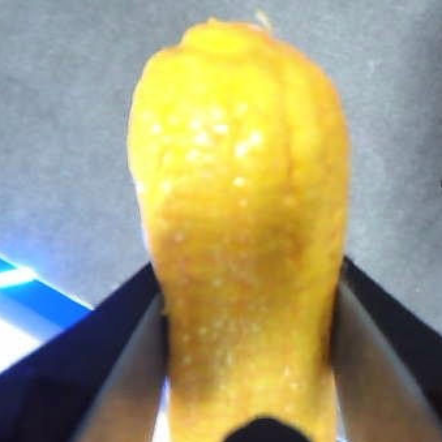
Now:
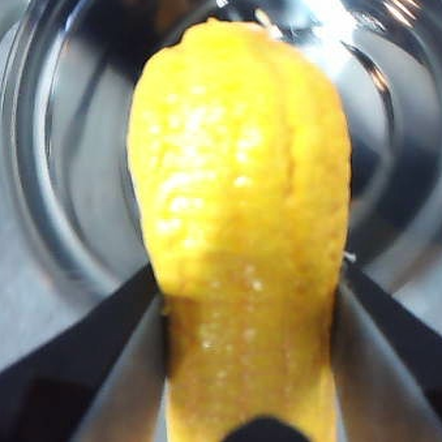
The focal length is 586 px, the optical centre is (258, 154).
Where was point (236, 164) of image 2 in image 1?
moved
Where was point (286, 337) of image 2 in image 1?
moved
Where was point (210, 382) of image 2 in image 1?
moved
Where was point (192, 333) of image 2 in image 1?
moved
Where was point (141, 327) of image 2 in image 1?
on the gripper
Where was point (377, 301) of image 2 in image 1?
on the gripper
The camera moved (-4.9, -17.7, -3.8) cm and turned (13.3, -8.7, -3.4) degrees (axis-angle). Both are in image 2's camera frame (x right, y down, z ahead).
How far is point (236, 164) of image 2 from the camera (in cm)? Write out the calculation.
In image 1: it moved, so can't triangulate
Depth: about 9.8 cm
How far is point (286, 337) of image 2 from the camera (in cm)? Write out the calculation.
In image 1: it moved, so can't triangulate
Depth: about 10.5 cm
